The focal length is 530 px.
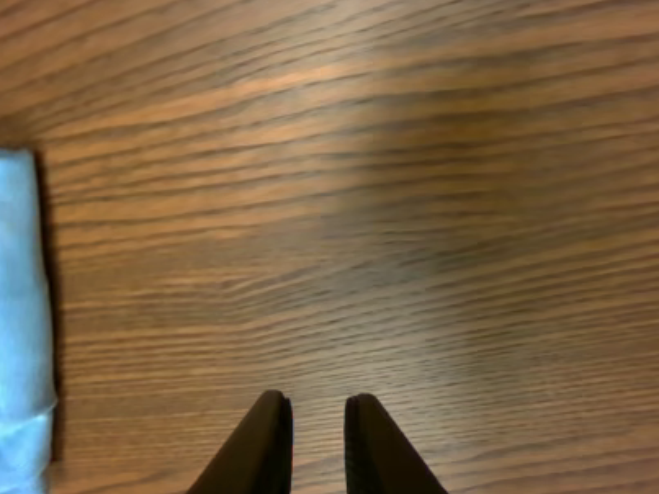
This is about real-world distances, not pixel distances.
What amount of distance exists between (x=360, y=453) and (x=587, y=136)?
0.145 metres

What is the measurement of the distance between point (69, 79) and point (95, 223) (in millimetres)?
56

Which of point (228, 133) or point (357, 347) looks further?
point (357, 347)

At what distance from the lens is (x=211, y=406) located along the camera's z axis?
236mm

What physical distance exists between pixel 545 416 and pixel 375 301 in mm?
83

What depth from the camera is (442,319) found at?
0.206 meters

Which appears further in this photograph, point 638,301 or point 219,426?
point 219,426

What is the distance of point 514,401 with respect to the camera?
215 millimetres

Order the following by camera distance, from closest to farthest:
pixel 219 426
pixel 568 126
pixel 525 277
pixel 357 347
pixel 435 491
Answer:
pixel 435 491, pixel 568 126, pixel 525 277, pixel 357 347, pixel 219 426

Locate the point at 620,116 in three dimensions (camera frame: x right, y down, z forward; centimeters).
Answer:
(9.4, -4.2, 17.1)

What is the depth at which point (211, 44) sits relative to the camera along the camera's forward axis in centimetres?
17.9

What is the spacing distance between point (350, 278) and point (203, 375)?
0.081m

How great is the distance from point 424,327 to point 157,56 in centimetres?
14.1

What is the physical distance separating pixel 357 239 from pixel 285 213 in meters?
0.029

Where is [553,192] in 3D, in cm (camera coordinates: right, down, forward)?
(7.7, -1.9, 18.2)

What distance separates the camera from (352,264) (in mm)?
202

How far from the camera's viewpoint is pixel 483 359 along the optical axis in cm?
21.0

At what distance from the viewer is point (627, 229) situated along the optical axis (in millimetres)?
184

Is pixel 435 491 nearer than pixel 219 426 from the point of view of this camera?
Yes

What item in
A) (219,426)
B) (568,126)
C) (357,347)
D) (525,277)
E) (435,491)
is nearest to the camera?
(435,491)

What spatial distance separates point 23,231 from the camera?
20.3 centimetres

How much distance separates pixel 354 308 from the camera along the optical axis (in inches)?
8.22

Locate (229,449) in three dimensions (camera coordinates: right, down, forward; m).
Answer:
(-0.013, 0.027, 0.071)
